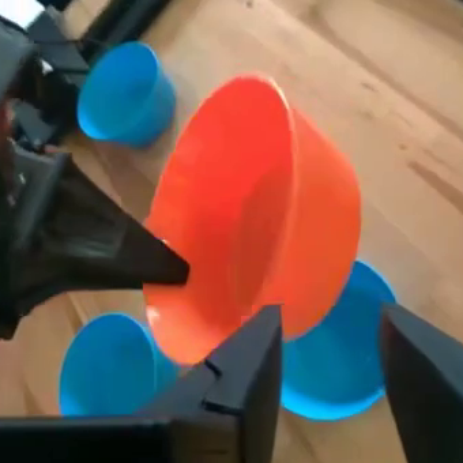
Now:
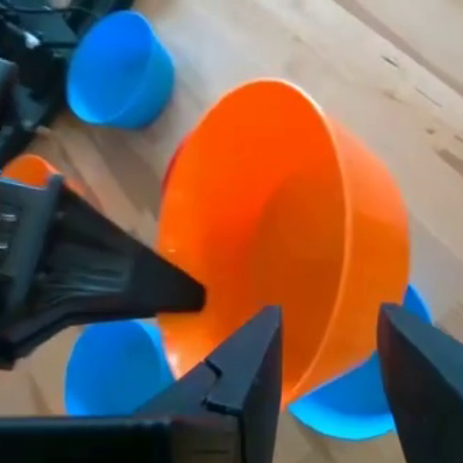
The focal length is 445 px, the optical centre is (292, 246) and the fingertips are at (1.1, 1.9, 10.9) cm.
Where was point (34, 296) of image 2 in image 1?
[36, 249]
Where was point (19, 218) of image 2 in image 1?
[29, 182]
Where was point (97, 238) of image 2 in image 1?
[94, 209]
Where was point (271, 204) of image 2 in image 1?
[251, 197]
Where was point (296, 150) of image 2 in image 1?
[276, 144]
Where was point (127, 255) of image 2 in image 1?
[119, 226]
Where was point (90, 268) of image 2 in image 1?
[86, 234]
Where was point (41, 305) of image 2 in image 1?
[41, 259]
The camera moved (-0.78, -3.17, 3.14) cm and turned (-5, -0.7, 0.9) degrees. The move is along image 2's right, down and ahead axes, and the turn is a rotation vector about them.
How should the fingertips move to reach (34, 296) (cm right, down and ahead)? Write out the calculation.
Same point in image 1: (36, 249)
Lens distortion: small
With the camera's turn undone = (36, 249) rotated by (5, 0.7, -0.9) degrees = (42, 214)
Disparity in y = 214 - 296 = -82 px
Pixels from centre = 214 - 246 = -32 px
Depth = (focal length · move down - pixels from centre · move ahead) / disparity = (445 · (-3.17) - (-32) · 3.14) / (-82) = (-1410.65 - (-100.48)) / (-82) = -1310.17 / (-82) = 16.0 cm
Right of the camera = (x - centre x) · depth / focal length = (34 - 292) · 16.0 / 445 = -9.3 cm
Down from the camera = (y - centre y) · depth / focal length = (296 - 246) · 16.0 / 445 = 1.8 cm
From the fingertips = (right, down, depth) - fingertips = (-9.3, 1.8, 16.0) - (1.1, 1.9, 10.9) = (-10.4, -0.1, 5.1) cm
Is that point where the fingertips would close? no
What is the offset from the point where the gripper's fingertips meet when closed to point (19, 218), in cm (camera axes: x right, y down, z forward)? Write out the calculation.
Same point in image 1: (29, 182)
Lens distortion: small
With the camera's turn undone = (29, 182) rotated by (5, 0.7, -0.9) degrees = (31, 147)
Disparity in y = 147 - 218 = -71 px
Pixels from centre = 147 - 246 = -99 px
Depth = (focal length · move down - pixels from centre · move ahead) / disparity = (445 · (-3.17) - (-99) · 3.14) / (-71) = (-1410.65 - (-310.86)) / (-71) = -1099.79 / (-71) = 15.5 cm
Right of the camera = (x - centre x) · depth / focal length = (19 - 292) · 15.5 / 445 = -9.5 cm
Down from the camera = (y - centre y) · depth / focal length = (218 - 246) · 15.5 / 445 = -1.0 cm
From the fingertips = (right, down, depth) - fingertips = (-9.5, -1.0, 15.5) - (1.1, 1.9, 10.9) = (-10.6, -2.9, 4.6) cm
Is that point where the fingertips would close? no
